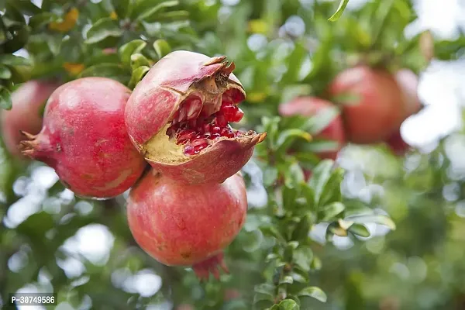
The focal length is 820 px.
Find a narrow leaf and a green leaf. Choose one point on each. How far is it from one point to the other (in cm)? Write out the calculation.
Narrow leaf: pixel (103, 30), depth ≈ 62.6 cm
Green leaf: pixel (107, 72), depth ≈ 60.8 cm
Offset across the image ≈ 3.4 cm
Depth offset = 62.6 - 60.8 = 1.8 cm
Total distance = sqrt(offset across the image^2 + depth offset^2) = sqrt(3.4^2 + 1.8^2) = 3.8 cm
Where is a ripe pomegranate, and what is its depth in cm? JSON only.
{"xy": [190, 118], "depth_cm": 54.2}
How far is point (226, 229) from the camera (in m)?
0.565
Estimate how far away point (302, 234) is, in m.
0.617
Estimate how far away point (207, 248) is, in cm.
56.5
